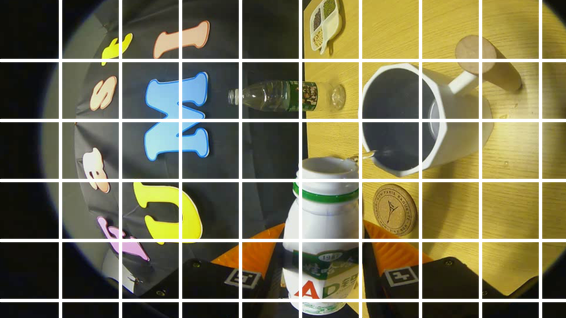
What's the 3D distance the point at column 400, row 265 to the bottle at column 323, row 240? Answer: 4.5 cm
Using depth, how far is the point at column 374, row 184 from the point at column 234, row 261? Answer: 26.8 cm
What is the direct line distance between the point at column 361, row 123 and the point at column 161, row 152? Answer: 70.3 cm
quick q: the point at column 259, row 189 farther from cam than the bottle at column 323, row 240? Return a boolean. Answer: true
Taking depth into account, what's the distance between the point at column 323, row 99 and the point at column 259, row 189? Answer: 42.2 cm
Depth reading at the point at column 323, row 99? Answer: 34.3 cm
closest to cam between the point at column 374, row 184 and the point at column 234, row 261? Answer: the point at column 234, row 261
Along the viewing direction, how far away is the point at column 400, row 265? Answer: 7.1 cm
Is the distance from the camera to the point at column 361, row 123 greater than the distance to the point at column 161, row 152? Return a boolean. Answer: false
